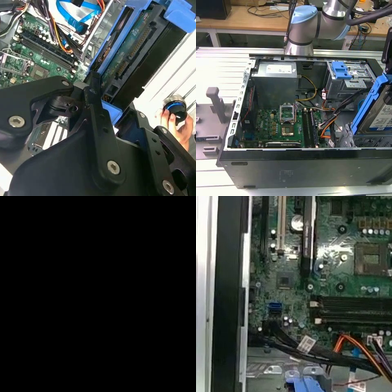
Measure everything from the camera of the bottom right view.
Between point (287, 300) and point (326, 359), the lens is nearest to point (326, 359).
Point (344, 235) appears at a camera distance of 0.427 m.
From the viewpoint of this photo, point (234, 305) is 0.255 m away.
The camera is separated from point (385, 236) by 0.428 m.
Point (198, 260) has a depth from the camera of 0.439 m.
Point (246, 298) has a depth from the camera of 0.263 m.
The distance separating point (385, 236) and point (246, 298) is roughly 0.239 m.
